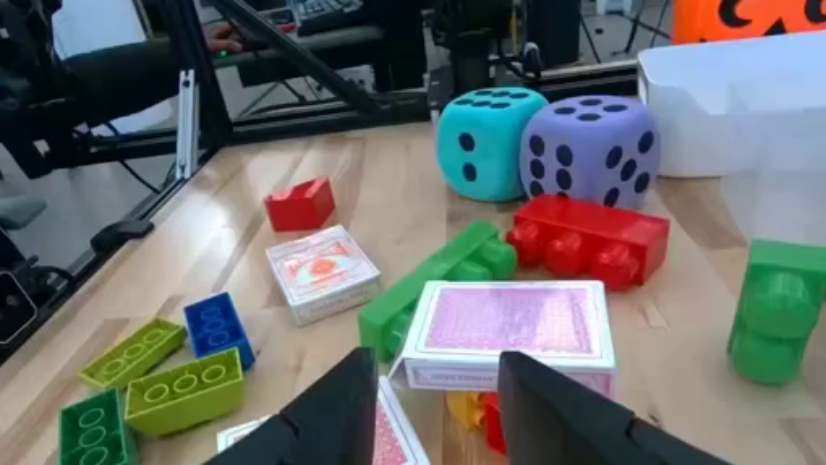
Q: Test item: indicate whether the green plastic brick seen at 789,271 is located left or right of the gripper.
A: Should be right.
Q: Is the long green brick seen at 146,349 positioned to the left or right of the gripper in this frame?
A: The answer is left.
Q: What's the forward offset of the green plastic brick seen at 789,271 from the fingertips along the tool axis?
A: Still 12 cm.
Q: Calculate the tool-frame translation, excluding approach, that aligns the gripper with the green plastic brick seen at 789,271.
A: It's 17 cm right and 2 cm down.
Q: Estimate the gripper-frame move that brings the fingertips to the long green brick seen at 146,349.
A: The gripper should go 17 cm left, 11 cm down and 21 cm forward.
